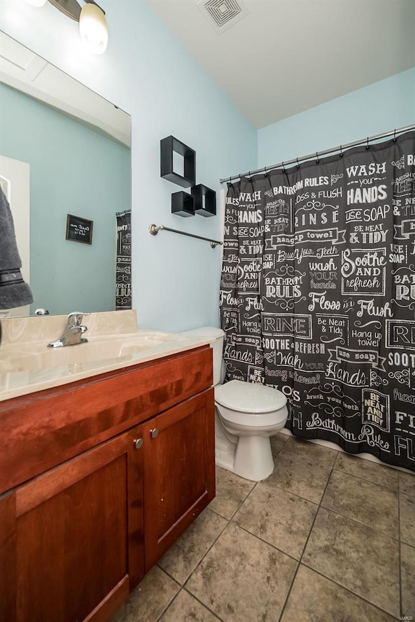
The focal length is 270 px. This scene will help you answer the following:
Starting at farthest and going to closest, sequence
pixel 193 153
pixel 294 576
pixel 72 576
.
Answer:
1. pixel 193 153
2. pixel 294 576
3. pixel 72 576

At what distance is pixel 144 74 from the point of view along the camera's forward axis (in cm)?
144

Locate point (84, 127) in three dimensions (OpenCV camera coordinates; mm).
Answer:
(-560, -835, 1210)

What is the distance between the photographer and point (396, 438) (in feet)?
5.07

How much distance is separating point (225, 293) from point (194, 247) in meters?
0.43

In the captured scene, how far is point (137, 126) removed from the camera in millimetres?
1418

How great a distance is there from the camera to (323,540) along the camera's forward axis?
1132mm

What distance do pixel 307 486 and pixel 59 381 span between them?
1.45 metres

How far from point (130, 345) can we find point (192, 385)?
0.35 metres

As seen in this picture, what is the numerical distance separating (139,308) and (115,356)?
1.18 feet

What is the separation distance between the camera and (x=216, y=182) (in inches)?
80.1

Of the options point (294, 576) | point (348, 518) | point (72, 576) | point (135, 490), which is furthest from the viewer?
point (348, 518)

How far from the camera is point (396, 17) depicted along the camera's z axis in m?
1.49

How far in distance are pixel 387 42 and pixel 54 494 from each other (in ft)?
9.06

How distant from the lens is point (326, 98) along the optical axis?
83.1 inches

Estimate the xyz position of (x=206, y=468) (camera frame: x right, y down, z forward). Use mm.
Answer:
(-4, 684, 1155)

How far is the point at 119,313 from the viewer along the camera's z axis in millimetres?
1349

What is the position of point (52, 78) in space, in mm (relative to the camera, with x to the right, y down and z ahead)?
(-629, -945, 1079)

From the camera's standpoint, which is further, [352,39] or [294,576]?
[352,39]

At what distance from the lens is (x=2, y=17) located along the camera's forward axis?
0.95 m

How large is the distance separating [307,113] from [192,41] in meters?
1.10

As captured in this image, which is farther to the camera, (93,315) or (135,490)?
(93,315)
